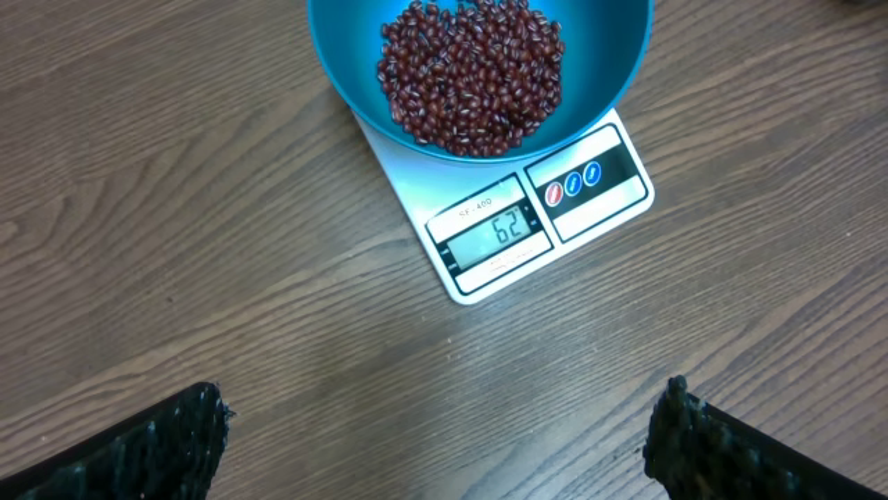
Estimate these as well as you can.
Input: The blue bowl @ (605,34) — how much sideways and how much up or down to line up (mm)? Just the number. Count right and down as positive.
Output: 91, -71
Input: Looking at the gripper, is the display off to its left or its right?
Output: right
Input: Question for the scene: gripper goes 140 millimetres ahead in its facing direction — is the blue bowl still beyond it?
Output: Yes.
Input: Robot self-check: advance 100 millimetres in gripper direction; still short of the display?
Output: Yes.
